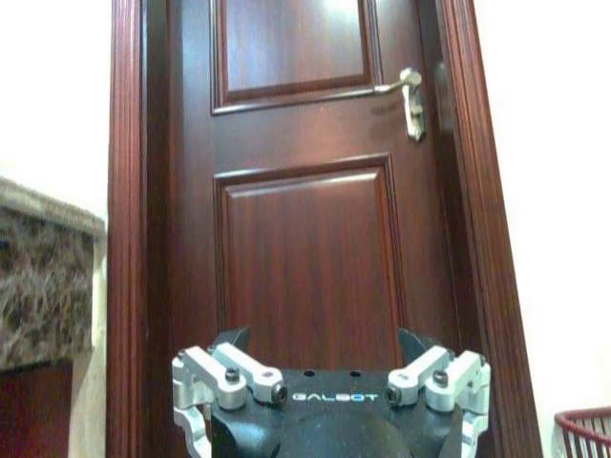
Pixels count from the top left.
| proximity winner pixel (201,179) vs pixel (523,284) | pixel (523,284) |
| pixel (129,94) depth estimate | 69 cm |
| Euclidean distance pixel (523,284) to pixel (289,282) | 50 cm |
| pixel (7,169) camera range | 67 cm |
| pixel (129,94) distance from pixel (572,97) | 99 cm |
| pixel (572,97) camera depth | 69 cm |
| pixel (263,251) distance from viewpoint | 76 cm |
